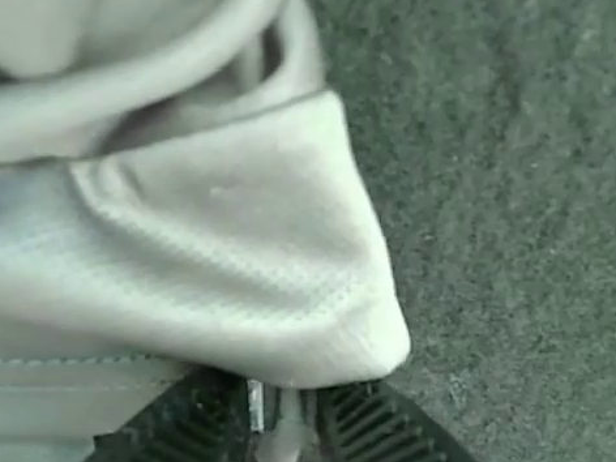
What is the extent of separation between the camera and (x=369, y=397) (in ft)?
0.345

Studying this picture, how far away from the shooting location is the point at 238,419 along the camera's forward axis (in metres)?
0.103

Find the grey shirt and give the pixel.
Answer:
(155, 231)

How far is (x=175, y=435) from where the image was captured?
9.6 centimetres

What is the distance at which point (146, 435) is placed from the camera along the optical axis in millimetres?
95

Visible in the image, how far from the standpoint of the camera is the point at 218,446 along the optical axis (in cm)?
9.5

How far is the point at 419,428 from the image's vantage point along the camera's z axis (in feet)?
0.318

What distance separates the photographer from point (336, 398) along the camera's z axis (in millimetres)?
106

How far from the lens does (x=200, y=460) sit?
9.2 cm
